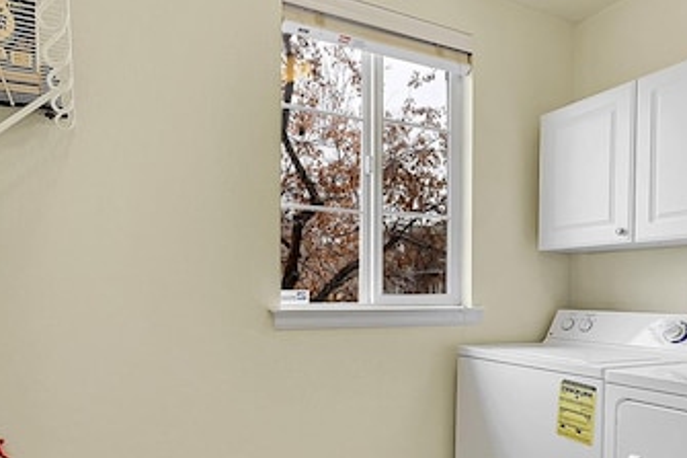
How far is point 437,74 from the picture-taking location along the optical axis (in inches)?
98.0

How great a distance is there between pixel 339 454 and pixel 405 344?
1.70ft

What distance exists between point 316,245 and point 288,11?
0.87 metres

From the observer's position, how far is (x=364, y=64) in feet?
7.68

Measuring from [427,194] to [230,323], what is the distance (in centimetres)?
108

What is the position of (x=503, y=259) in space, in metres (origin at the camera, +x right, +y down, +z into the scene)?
(0.74, 0.16, 2.39)

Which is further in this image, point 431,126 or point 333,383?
point 431,126

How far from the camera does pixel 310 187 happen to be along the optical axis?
218cm

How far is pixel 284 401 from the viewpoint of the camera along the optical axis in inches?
73.3

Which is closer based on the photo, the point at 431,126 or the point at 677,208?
the point at 677,208

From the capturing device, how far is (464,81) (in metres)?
2.44

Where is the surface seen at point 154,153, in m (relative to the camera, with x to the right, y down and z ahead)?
(-0.62, -0.23, 1.78)

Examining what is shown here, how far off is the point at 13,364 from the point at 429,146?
1.80 metres

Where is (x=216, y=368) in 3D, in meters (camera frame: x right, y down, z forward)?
(-0.44, 0.49, 1.77)

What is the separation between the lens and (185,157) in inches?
71.6

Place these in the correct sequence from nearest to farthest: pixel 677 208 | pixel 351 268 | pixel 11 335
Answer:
pixel 11 335, pixel 677 208, pixel 351 268

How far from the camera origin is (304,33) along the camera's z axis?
2112mm

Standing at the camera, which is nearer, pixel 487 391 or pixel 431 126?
pixel 487 391

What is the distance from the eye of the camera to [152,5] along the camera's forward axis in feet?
6.03

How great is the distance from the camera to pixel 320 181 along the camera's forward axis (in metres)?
2.20

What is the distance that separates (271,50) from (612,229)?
149 cm

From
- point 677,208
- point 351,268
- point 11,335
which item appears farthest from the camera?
point 351,268

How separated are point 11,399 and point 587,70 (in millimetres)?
2765
